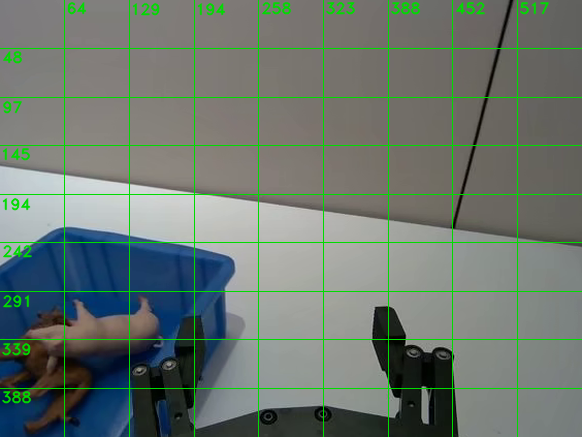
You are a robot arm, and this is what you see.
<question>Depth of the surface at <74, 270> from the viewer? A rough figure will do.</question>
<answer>about 38 centimetres</answer>
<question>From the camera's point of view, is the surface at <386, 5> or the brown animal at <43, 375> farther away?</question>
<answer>the surface at <386, 5></answer>
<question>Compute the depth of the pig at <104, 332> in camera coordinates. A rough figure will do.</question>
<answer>about 30 centimetres</answer>
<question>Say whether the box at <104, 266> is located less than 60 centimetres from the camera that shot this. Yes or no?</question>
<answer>yes</answer>
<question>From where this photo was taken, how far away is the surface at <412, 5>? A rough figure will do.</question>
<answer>about 43 centimetres</answer>
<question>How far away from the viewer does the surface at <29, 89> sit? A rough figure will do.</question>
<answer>about 58 centimetres</answer>
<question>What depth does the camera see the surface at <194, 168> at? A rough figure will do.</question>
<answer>about 58 centimetres</answer>
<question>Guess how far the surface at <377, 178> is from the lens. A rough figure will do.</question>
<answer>about 53 centimetres</answer>
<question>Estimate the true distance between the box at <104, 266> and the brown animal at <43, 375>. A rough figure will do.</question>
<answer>about 11 centimetres</answer>
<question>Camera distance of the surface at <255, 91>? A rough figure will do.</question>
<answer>about 51 centimetres</answer>
